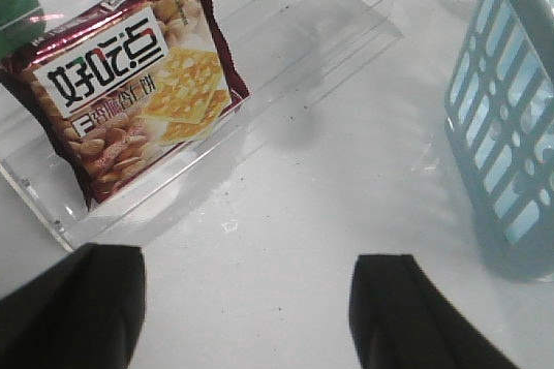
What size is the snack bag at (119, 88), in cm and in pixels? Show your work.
Actual span ≈ 13.3 cm
Edges: (47, 133), (217, 29)
Span in the image = √((217 - 47)² + (133 - 29)²) = 199 px
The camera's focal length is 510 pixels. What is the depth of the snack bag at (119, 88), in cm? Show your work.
Distance from the camera = focal length × actual span / span in the image = 510 × 13.3 / 199 = 34.1 cm
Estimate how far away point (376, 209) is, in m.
0.375
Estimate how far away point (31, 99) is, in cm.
29.4
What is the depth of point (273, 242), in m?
0.362
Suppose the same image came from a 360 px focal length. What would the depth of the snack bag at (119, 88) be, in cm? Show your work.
Distance from the camera = focal length × actual span / span in the image = 360 × 13.3 / 199 = 24.1 cm
